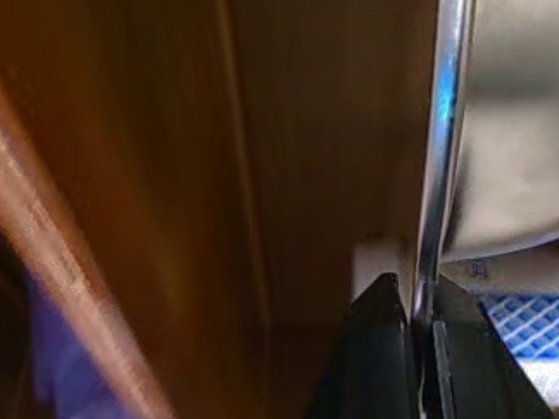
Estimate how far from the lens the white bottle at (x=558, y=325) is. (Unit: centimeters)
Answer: 25.3 cm
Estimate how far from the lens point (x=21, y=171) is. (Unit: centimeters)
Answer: 11.5 cm
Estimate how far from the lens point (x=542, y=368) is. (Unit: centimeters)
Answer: 25.0 cm
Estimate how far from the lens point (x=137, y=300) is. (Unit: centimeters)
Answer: 16.4 cm
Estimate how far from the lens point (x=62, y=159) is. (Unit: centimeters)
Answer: 12.6 cm
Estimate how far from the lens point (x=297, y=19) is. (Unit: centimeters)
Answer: 30.5 cm
